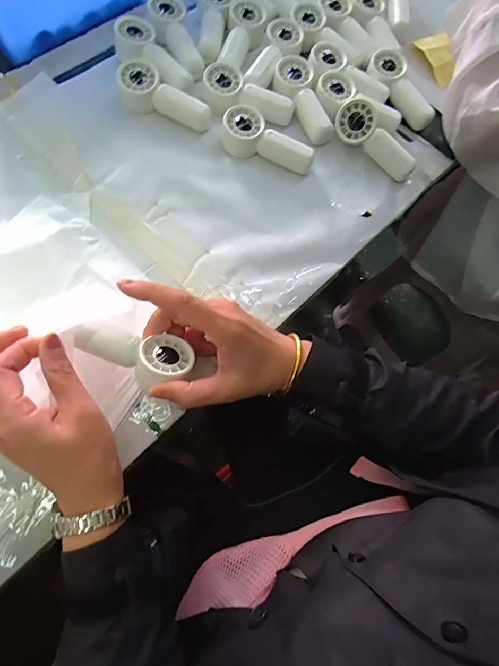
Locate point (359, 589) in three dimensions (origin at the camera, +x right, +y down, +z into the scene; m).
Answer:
(0.064, 0.149, 0.228)

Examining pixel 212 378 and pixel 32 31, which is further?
pixel 32 31

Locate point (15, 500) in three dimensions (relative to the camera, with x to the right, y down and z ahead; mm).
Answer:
(-195, 140, 328)

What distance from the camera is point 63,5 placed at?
0.46m

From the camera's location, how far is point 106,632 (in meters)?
0.27

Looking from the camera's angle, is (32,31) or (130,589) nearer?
(130,589)

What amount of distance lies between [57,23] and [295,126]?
0.31 metres

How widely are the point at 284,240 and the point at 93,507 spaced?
320 millimetres

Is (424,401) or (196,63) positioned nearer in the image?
(424,401)

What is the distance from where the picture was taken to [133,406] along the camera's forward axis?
363 millimetres

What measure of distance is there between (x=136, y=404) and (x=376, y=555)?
0.758 feet

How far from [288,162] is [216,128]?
0.10m

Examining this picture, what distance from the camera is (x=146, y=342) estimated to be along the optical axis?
0.34 meters

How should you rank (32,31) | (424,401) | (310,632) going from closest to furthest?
1. (310,632)
2. (424,401)
3. (32,31)

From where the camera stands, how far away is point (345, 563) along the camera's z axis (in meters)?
0.25

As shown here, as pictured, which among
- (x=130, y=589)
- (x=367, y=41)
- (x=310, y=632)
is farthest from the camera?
(x=367, y=41)

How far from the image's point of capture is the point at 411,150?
0.51 m

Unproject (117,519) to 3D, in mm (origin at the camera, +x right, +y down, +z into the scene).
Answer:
(-97, 138, 290)

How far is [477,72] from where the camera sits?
497 millimetres

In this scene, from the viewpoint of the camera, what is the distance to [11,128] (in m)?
0.44

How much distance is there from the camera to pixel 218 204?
0.44 m

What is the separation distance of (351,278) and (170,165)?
0.92 meters

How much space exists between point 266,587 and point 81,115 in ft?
1.71
